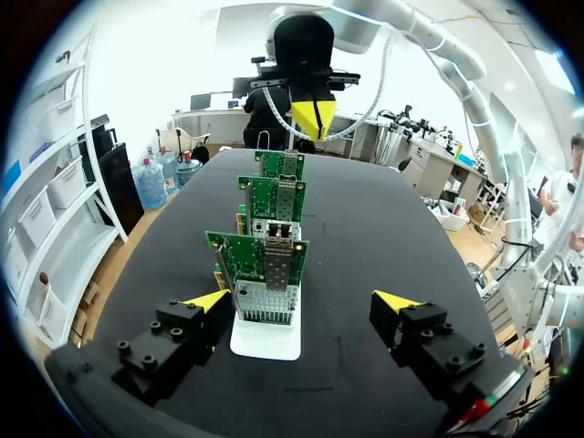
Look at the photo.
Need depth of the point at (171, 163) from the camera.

Somewhere near 151.2 centimeters.

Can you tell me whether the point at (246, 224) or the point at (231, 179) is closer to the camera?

Closer: the point at (246, 224)

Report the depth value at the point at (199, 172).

It's 48.7 centimeters away.

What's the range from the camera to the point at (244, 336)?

Close to 18.7 centimeters.

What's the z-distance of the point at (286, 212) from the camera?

Somewhere near 18.7 centimeters.

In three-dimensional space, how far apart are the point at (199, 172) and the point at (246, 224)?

About 39.8 centimeters apart.

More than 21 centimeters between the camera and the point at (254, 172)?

yes

